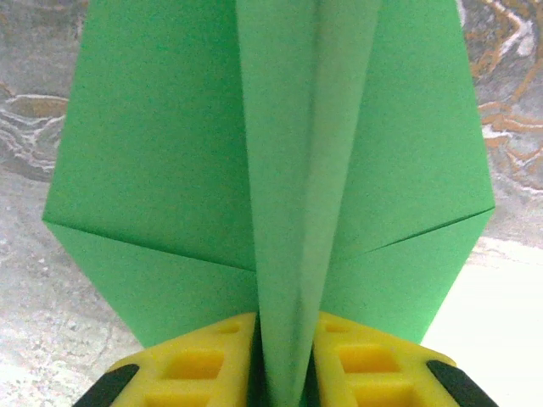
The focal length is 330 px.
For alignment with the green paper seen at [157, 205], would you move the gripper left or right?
The green paper seen at [157, 205]? left.
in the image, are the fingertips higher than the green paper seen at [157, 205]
No.
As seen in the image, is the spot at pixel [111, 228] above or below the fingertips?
The spot at pixel [111, 228] appears above the fingertips in the image.
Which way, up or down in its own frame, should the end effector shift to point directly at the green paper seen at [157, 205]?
It's up.
